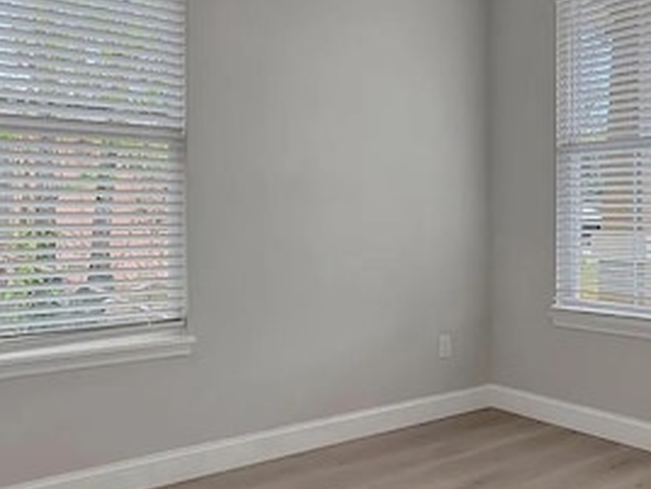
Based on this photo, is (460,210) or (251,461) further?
(460,210)

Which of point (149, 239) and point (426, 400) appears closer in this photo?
point (149, 239)

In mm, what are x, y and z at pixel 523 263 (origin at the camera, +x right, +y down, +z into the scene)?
(1159, 114, 4119)

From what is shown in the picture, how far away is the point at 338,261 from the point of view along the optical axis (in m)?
3.81

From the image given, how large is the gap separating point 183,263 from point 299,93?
992mm

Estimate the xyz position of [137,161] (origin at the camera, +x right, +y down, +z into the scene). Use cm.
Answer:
(-77, -36, 326)

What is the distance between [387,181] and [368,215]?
224 millimetres

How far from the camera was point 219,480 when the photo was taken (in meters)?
3.38

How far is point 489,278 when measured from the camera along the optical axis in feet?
14.3

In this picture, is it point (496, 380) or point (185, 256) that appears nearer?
point (185, 256)

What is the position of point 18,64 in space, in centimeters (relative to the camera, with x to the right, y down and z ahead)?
(-113, -69, 299)

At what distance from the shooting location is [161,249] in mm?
3344

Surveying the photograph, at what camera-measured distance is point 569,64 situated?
3.77 m

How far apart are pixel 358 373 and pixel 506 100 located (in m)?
1.79

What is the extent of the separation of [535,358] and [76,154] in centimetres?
257

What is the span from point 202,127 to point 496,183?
5.92 ft

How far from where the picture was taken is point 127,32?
321cm

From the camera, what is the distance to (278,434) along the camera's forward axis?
143 inches

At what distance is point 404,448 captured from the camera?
3.66 meters

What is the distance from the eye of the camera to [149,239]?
331cm

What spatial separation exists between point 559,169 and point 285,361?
5.83 ft
